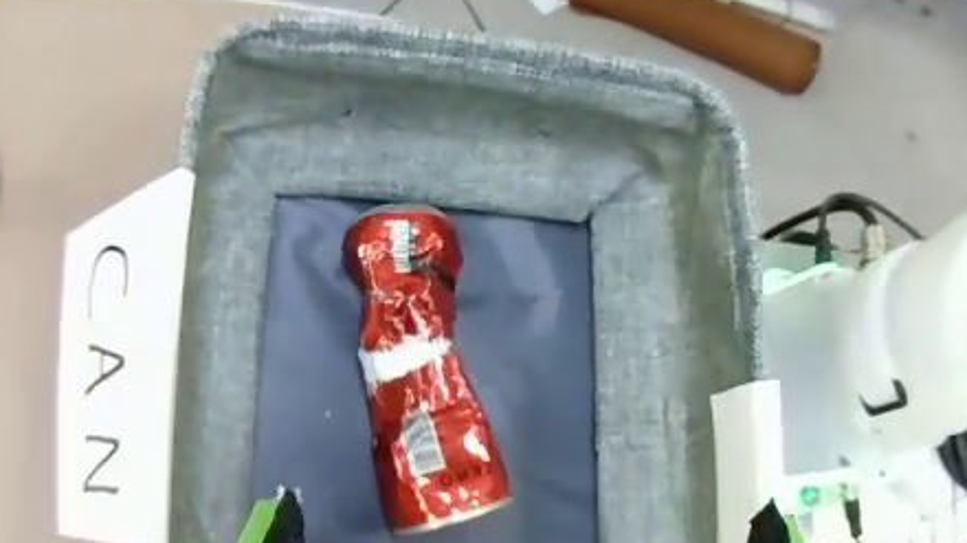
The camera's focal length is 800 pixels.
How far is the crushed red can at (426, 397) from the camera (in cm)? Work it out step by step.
Physical span ≈ 13.1 cm
Opposite edges: (392, 208), (450, 524)
Span in pixels = sqrt((450 - 392)^2 + (524 - 208)^2) = 321 px
Depth = focal length * physical span / span in pixels = 800 * 13.1 / 321 = 32.6 cm
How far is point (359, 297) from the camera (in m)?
0.363
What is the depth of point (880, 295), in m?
0.400
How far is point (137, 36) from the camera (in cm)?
37.5
